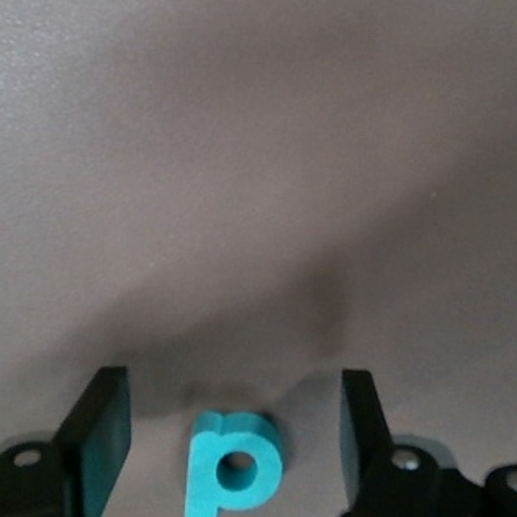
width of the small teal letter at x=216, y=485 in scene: 24 millimeters
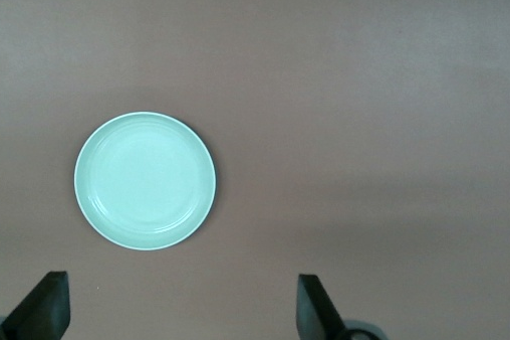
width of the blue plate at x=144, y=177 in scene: 200 millimeters
